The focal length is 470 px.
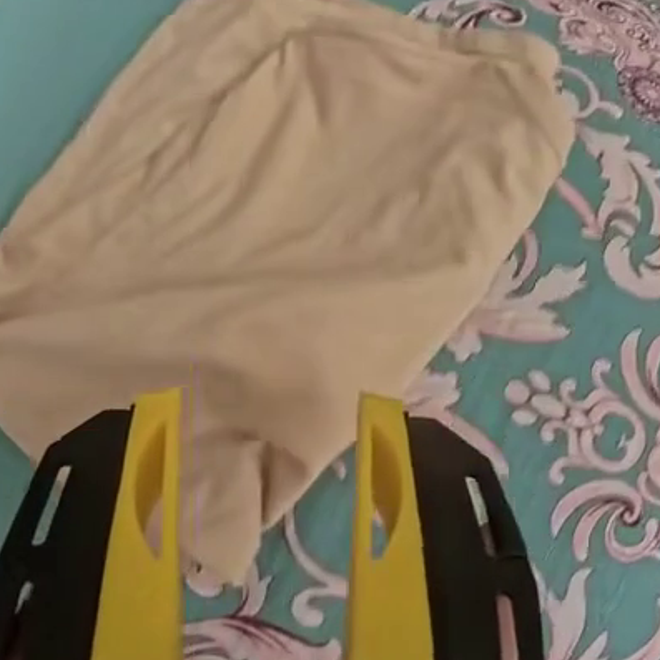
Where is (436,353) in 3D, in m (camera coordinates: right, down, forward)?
(0.052, 0.010, 0.226)

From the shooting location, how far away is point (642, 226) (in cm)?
22.7

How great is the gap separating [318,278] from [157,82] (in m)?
0.18

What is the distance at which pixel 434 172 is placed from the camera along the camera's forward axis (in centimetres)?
23.9

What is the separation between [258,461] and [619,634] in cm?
20.6

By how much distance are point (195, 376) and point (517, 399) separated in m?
0.16

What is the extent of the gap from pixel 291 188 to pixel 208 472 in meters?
0.15

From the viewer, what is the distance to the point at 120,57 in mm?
300

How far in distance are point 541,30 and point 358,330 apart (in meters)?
0.24

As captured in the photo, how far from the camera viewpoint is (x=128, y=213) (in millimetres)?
250

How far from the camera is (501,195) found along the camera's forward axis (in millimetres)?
232

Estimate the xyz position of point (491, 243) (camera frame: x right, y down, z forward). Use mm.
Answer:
(80, -44, 229)

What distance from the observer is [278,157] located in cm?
25.0

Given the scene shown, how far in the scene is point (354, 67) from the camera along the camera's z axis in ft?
0.86

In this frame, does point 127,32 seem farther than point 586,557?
Yes

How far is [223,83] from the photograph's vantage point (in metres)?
0.27

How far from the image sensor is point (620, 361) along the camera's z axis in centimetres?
21.5

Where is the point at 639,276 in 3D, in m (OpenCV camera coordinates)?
(0.164, -0.033, 0.222)

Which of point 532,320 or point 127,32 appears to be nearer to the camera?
point 532,320

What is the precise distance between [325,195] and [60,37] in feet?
0.98
